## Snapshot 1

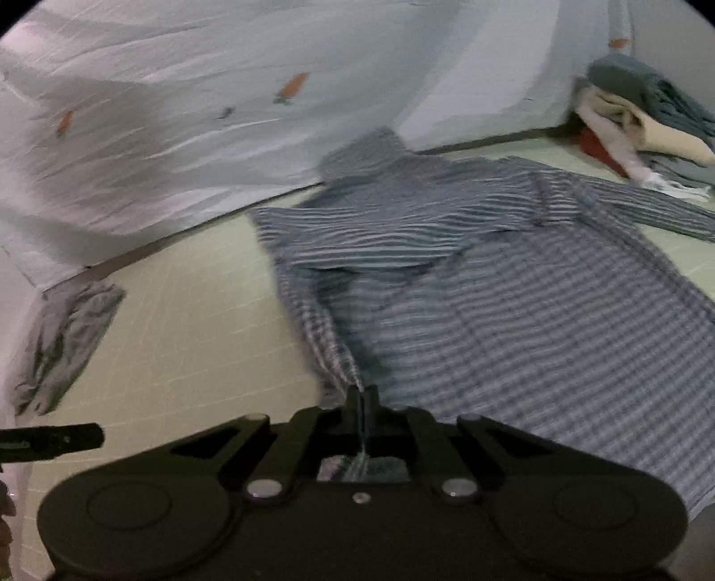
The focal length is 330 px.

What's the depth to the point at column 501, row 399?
9.0 inches
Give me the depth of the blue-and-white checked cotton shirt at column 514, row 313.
11.0 inches
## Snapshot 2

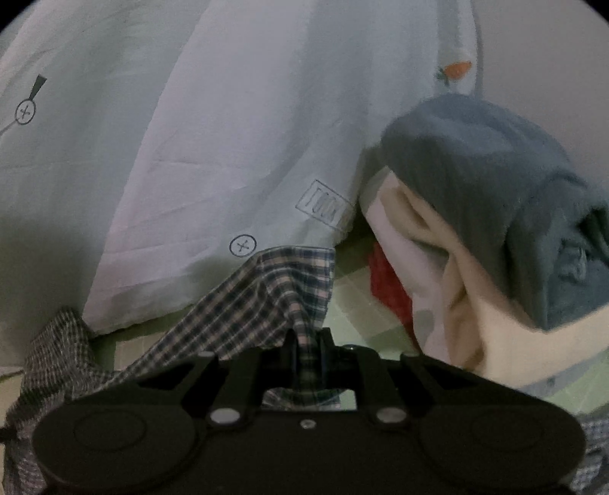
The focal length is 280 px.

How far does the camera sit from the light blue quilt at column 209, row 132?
9.1 inches
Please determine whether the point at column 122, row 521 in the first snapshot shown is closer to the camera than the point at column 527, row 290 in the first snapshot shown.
yes
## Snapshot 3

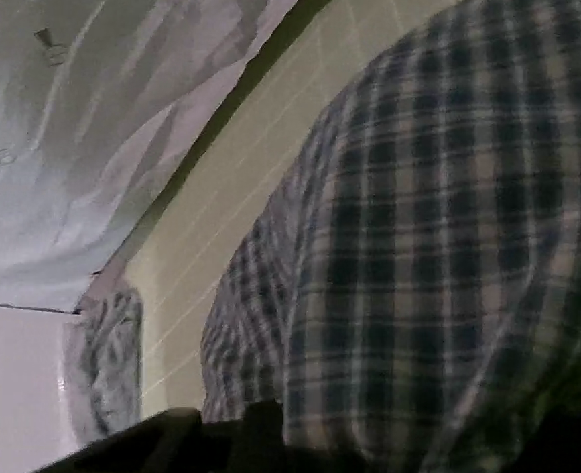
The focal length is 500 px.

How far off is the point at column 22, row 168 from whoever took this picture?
20.9 inches
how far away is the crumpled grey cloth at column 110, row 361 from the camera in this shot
26.9 inches
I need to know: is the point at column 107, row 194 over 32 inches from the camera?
no
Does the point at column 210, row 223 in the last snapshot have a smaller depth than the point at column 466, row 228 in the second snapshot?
no
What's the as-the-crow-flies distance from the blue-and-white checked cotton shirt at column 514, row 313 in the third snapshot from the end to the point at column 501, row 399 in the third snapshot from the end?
3.5 inches
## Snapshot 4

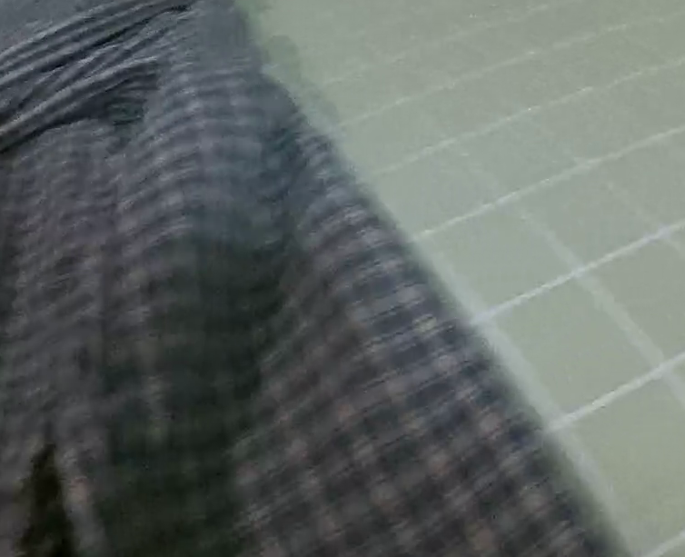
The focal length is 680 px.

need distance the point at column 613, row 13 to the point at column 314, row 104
7.8 inches
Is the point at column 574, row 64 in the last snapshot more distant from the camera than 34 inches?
no
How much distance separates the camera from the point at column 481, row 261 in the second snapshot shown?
5.7 inches
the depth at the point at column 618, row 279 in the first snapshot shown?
10.9 inches
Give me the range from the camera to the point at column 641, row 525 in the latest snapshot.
7.5 inches
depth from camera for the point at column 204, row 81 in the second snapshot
8.0 inches
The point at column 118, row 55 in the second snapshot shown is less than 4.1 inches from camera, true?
no
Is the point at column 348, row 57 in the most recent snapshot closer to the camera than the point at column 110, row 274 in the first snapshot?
yes
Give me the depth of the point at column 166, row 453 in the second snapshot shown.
1.5 inches
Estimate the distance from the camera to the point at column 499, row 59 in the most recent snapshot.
14.7 inches
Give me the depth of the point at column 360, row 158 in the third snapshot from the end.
11.9 inches
